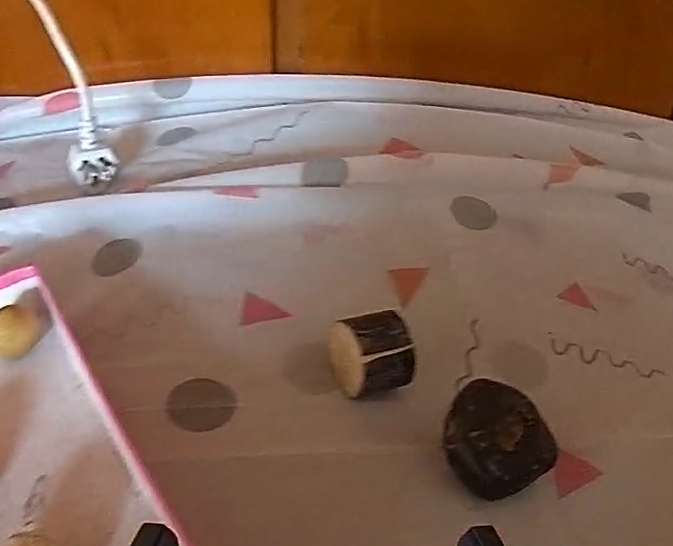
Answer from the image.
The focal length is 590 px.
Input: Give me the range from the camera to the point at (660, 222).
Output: Depth: 39.7 cm.
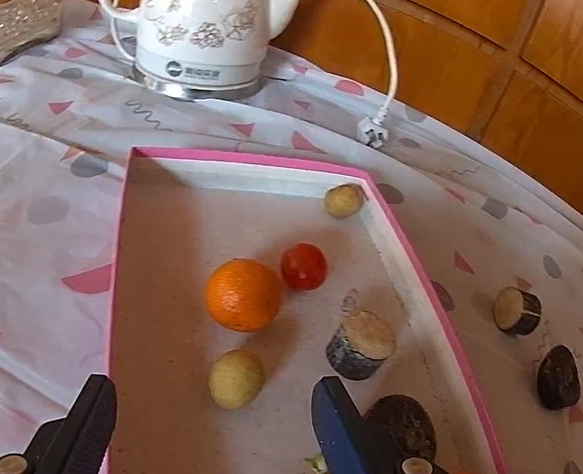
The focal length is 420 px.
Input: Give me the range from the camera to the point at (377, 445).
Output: Depth: 8.5 cm.
